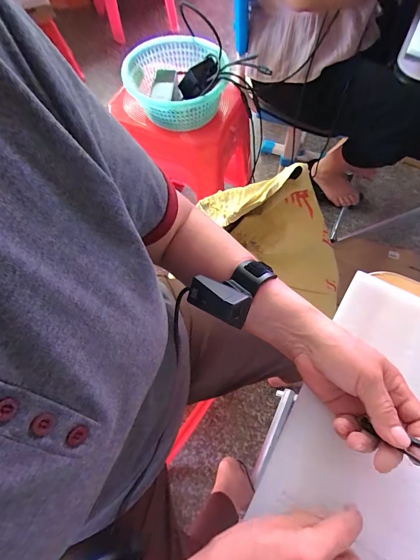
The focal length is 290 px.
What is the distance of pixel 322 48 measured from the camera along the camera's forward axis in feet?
2.426

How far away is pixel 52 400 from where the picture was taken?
0.596 feet

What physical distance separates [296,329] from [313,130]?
0.816 meters

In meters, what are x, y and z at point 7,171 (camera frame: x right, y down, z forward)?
(-0.106, -0.056, 0.168)

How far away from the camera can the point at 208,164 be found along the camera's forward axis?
0.858m

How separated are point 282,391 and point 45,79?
37.83 inches

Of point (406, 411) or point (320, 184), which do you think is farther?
point (320, 184)

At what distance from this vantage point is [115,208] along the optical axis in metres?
0.210

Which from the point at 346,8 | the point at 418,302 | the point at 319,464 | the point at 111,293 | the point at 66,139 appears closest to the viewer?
the point at 66,139

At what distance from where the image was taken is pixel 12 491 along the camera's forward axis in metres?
0.162

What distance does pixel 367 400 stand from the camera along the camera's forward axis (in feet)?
0.741

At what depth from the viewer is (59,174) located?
0.610 feet

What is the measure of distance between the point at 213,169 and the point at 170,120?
0.641 feet

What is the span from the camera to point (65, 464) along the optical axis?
0.181 m

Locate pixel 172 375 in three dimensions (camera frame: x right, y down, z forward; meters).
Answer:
(-0.043, 0.117, 0.345)

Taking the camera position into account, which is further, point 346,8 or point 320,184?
point 320,184

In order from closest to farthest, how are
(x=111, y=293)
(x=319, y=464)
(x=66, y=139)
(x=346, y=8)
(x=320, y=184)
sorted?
(x=66, y=139) < (x=111, y=293) < (x=319, y=464) < (x=346, y=8) < (x=320, y=184)

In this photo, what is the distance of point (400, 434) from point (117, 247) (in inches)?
10.23

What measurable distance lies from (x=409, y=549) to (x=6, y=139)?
420 millimetres

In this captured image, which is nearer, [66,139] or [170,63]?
[66,139]

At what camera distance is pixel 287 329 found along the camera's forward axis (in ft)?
0.933

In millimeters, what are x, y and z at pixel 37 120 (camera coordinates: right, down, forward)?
(-93, -85, 175)

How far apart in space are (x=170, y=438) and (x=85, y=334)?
0.867ft
